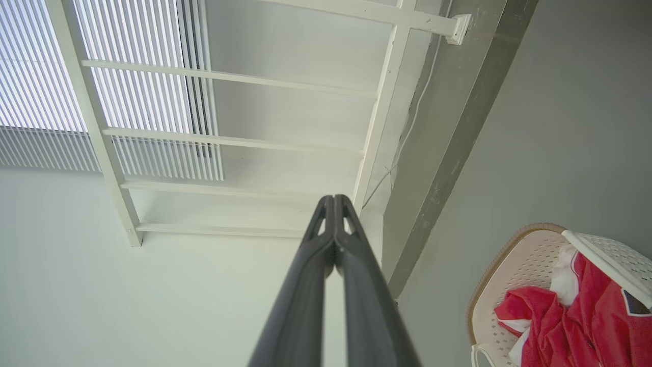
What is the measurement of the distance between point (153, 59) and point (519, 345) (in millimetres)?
1090

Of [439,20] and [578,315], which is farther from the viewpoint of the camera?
[439,20]

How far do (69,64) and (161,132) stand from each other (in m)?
0.270

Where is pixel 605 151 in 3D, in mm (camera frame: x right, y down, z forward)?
(451, -49, 378)

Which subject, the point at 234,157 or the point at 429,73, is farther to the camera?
the point at 234,157

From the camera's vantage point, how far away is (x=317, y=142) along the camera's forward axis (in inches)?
41.88

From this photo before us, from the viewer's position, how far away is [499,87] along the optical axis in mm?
602

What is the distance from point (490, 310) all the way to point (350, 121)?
0.778 m

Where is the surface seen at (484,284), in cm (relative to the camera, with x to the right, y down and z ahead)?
(28.6, 18.4, 44.1)

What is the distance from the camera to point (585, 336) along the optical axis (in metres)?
0.342

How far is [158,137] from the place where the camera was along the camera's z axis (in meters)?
0.770

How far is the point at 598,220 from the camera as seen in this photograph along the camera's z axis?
14.98 inches

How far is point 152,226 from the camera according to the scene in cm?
100.3

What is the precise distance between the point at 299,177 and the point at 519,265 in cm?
85.6

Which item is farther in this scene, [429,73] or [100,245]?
[100,245]

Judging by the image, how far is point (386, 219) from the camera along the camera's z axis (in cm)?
108.2

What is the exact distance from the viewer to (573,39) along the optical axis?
43.5 cm
